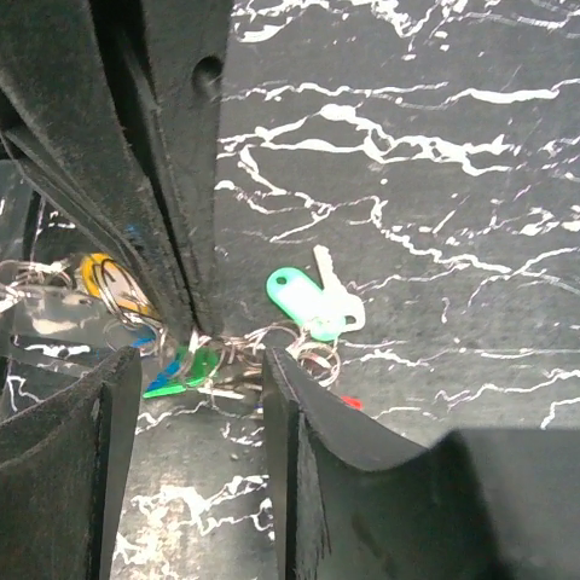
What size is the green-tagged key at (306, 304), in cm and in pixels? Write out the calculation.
Physical size ≈ 4.9 cm
Edges: (274, 271), (337, 335)
Size in pixels = √((337 - 274)² + (335 - 271)²) = 90 px
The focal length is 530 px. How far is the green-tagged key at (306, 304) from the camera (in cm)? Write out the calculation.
Depth = focal length × physical size / size in pixels = 530 × 4.9 / 90 = 28.9 cm
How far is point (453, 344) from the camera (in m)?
0.26
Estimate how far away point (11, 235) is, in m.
0.32
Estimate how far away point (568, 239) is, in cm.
27.4
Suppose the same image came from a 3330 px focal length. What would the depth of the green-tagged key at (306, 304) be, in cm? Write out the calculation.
Depth = focal length × physical size / size in pixels = 3330 × 4.9 / 90 = 181.3 cm
